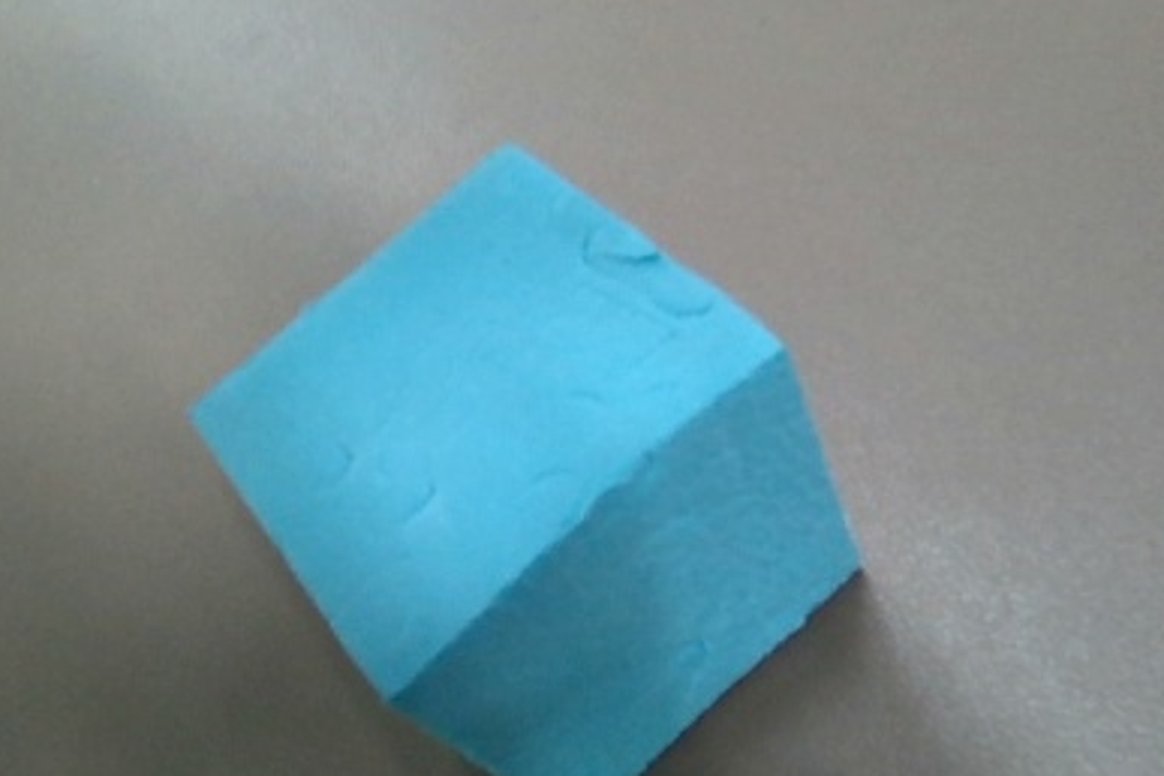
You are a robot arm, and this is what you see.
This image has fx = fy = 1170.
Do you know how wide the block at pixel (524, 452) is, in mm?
Roughly 61 mm
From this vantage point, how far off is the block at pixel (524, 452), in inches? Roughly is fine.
Roughly 5 in
